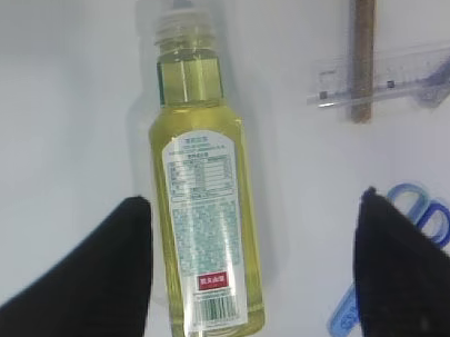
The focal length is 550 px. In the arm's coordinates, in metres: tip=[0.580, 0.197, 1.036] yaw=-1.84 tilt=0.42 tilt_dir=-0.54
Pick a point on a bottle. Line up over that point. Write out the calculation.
Bottle: at (206, 198)
Going straight down, the gripper lands at: (208, 154)
Gap right in the image ≈ -0.001 m
Gap up in the image ≈ -0.025 m
Image right, in the arm's axes = (cos(yaw), sin(yaw)) = (cos(-1.84), sin(-1.84)) = (-0.266, -0.964)
Image up, in the arm's axes = (-sin(yaw), cos(yaw)) = (0.964, -0.266)
Move = gap right · image right + gap up · image up = -0.001 · (-0.266, -0.964) + (-0.025) · (0.964, -0.266) = (-0.024, 0.008) m
Target = tip + move = (0.580, 0.197) + (-0.024, 0.008) = (0.556, 0.205) m
Length of the move = √((-0.024)² + 0.008²) = 0.025 m
Lined up before the move (within 0.02 m)? 0.025 ≥ 0.02, so no
